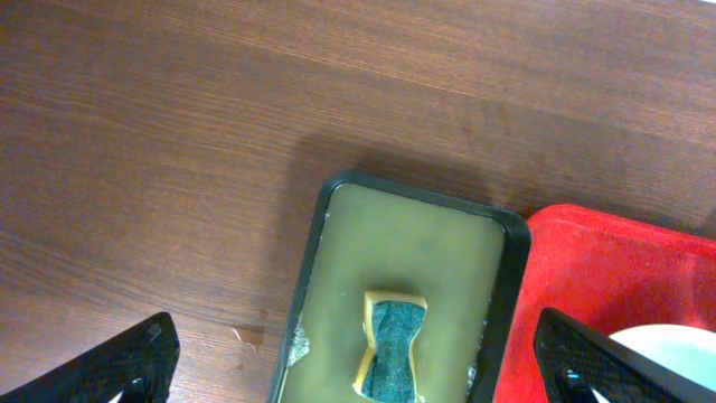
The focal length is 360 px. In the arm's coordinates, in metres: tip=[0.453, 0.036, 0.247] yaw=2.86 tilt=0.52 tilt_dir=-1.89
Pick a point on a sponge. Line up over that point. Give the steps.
Sponge: pixel (396, 311)
Going straight down, the gripper lands at: (351, 255)
Offset right in the image ≈ 0.040 m
Offset up in the image ≈ -0.047 m
Image right, in the arm's axes = (cos(yaw), sin(yaw)) = (cos(2.86), sin(2.86)) = (-0.961, 0.278)
Image up, in the arm's axes = (-sin(yaw), cos(yaw)) = (-0.278, -0.961)
Move = offset right × image right + offset up × image up = 0.040 × (-0.961, 0.278) + (-0.047) × (-0.278, -0.961) = (-0.025, 0.056) m
Target = tip + move = (0.453, 0.036) + (-0.025, 0.056) = (0.428, 0.092) m
Length of the move = √((-0.025)² + 0.056²) = 0.061 m
Lined up before the move (within 0.02 m)? 0.061 ≥ 0.02, so no
